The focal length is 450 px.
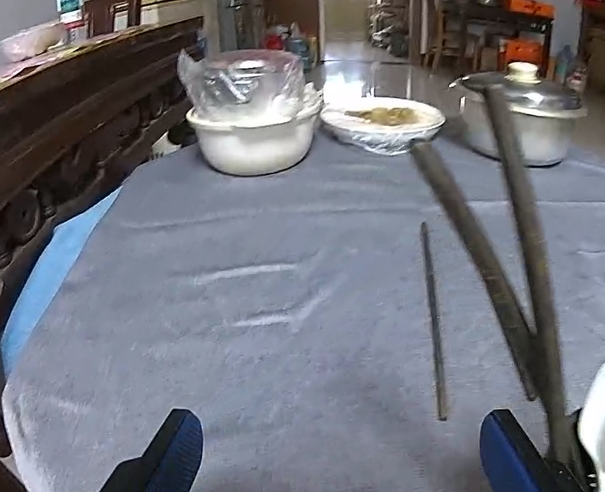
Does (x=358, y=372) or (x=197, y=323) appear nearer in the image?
(x=358, y=372)

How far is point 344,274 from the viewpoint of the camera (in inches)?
15.68

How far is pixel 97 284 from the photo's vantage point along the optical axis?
1.332ft

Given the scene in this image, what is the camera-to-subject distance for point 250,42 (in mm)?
3282

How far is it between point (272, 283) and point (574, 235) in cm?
33.7

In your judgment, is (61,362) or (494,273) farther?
(61,362)

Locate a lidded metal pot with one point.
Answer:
[521,118]

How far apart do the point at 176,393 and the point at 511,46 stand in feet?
14.461

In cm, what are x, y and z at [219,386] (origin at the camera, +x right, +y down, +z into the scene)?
(-5.9, 9.6, 29.9)

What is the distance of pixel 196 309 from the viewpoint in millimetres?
370

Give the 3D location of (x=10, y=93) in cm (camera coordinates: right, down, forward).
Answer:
(-30.8, -16.9, 38.1)

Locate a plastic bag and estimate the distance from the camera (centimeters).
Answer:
(246, 86), 52.3 centimeters

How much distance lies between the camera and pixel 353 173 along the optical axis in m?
0.577

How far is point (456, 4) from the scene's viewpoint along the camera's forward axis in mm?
3630

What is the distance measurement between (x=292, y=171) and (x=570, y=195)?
14.78 inches

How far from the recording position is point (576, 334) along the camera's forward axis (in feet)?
1.033

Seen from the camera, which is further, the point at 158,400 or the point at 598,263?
the point at 598,263

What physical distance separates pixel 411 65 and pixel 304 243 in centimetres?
440.3

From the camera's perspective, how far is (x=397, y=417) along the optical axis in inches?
10.53
